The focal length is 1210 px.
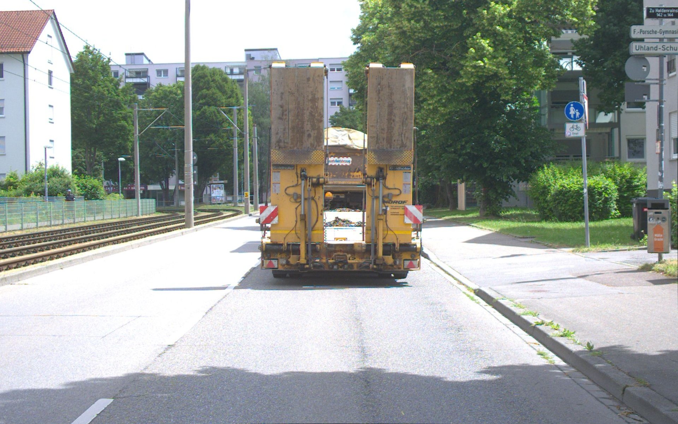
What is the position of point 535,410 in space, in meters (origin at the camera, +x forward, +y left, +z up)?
(8.43, -1.39, -1.40)

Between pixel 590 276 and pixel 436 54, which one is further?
pixel 436 54

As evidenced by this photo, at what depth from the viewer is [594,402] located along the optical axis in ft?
28.8

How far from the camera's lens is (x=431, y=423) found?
7.98 m

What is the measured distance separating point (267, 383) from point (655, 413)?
309cm

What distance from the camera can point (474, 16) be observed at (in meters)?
53.6

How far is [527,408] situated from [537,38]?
1802 inches

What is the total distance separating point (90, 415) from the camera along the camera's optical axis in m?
8.18

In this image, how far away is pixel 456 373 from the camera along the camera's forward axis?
1012 cm

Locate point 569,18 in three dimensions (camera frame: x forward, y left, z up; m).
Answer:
(51.49, -9.89, 7.99)

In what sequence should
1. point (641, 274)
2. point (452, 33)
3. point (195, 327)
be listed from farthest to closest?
point (452, 33) > point (641, 274) > point (195, 327)

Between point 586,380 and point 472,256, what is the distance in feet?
55.9

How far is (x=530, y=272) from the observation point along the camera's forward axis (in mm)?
21163

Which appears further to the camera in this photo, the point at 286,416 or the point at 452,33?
the point at 452,33

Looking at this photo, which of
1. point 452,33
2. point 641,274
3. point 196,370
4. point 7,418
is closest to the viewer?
point 7,418

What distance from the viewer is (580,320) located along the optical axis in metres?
13.2

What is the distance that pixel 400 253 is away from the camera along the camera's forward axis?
18.6m

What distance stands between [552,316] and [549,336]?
4.58 feet

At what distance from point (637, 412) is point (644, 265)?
12.9 m

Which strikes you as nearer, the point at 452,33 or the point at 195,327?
the point at 195,327

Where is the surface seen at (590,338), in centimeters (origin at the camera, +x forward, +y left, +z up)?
(1166, -244, -125)

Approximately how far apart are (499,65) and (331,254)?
95.3 feet

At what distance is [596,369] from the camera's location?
9919 mm
